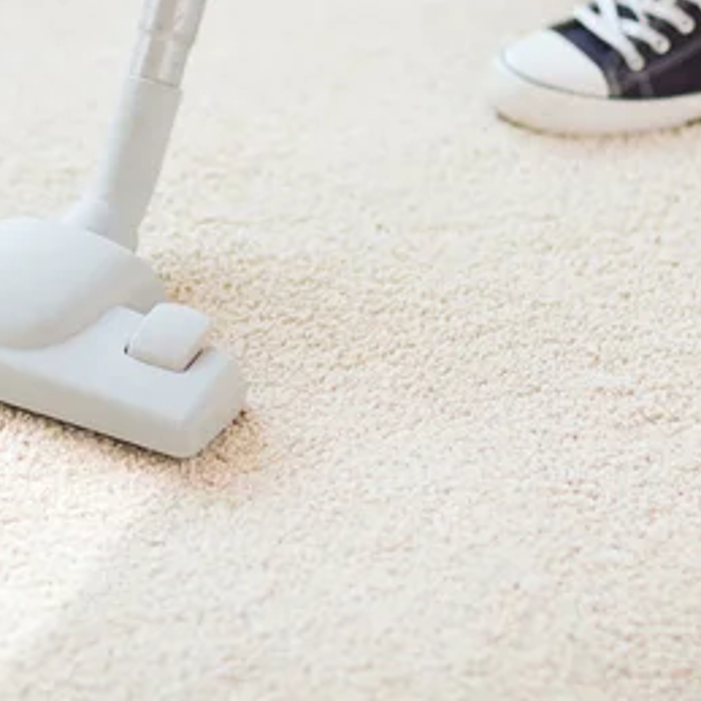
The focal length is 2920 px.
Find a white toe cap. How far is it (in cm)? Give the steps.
Pixel: (556, 66)
Endpoints: (507, 47), (610, 90)
Apparent size = √((610 - 507)² + (90 - 47)²) = 112 px
Real size ≈ 6.2 cm
Depth = focal length × real size / apparent size = 2920 × 6.2 / 112 = 161.6 cm
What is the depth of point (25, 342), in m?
1.37
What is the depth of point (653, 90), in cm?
162.1
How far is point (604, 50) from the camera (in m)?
1.63
